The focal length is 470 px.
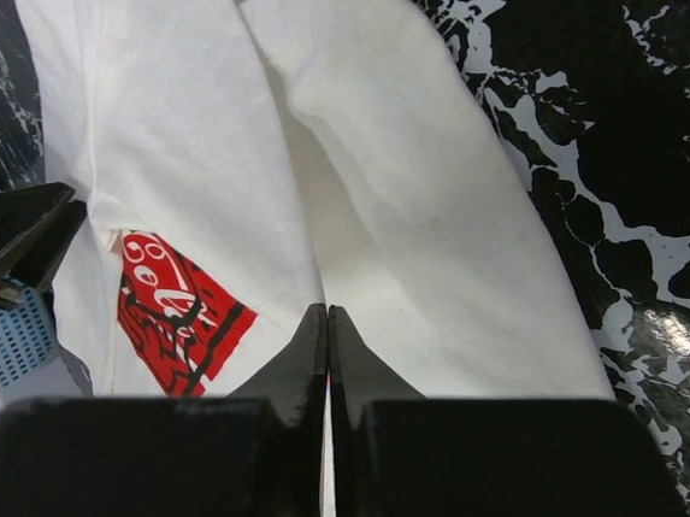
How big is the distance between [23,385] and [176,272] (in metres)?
0.520

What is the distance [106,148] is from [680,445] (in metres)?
0.308

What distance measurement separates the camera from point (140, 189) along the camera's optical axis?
0.266 m

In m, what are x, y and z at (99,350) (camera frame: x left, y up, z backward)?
(0.294, -0.109, -0.554)

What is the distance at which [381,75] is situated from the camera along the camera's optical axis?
149mm

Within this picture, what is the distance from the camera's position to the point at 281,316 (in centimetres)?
22.7

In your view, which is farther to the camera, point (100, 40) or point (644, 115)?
point (100, 40)

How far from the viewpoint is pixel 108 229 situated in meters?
0.347

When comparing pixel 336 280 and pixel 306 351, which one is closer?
pixel 306 351

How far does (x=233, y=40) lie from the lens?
0.186m

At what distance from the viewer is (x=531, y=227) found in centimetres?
13.6

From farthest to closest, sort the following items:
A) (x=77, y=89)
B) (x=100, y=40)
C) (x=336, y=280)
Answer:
(x=77, y=89)
(x=100, y=40)
(x=336, y=280)

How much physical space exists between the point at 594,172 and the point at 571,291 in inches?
1.35

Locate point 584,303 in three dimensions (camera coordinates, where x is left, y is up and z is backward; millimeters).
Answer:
(-68, -13, -135)

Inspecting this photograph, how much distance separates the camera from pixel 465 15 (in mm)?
126

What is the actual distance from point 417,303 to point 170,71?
15.9cm

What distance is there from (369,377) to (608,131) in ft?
0.274

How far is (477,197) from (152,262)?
0.263 meters

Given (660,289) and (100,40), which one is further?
(100,40)

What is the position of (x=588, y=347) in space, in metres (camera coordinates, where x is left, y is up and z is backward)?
(-0.070, -0.026, -0.137)

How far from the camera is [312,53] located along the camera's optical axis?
163 millimetres

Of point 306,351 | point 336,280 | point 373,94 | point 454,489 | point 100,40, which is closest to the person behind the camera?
point 454,489

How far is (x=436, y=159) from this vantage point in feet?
0.489
